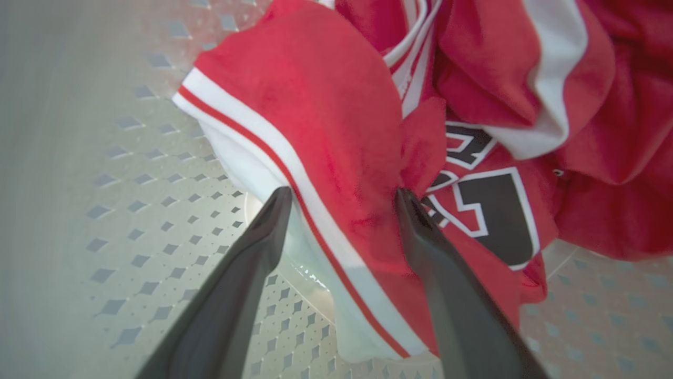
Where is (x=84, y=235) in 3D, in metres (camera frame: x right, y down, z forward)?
(-0.092, 0.020, 0.090)

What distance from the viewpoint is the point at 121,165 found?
0.308 feet

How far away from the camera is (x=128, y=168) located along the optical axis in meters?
0.097

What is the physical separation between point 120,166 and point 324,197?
0.253 ft

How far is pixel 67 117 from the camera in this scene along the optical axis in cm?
7.1

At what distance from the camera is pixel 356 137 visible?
0.094 m

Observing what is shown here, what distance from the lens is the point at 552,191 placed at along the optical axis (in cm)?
11.6

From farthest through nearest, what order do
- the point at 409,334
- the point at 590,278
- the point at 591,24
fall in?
the point at 590,278 → the point at 409,334 → the point at 591,24

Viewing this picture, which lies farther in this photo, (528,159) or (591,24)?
(528,159)

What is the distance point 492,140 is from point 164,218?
6.12 inches

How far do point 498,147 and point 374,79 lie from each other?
6.5cm

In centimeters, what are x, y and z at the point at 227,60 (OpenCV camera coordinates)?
(-4.0, -4.5, 9.5)

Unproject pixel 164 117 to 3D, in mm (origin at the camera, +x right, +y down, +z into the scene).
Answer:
(-66, -25, 99)

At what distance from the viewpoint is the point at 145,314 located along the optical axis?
0.106 m

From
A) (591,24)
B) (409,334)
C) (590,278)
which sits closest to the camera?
(591,24)

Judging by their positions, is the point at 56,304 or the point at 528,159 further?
the point at 528,159

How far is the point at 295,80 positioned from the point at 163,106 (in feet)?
0.170

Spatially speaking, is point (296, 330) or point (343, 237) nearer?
point (343, 237)

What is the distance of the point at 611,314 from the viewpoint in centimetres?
11.6

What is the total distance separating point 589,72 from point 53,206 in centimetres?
17.9

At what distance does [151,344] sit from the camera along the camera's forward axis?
103 millimetres

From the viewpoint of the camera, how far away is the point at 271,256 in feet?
0.270
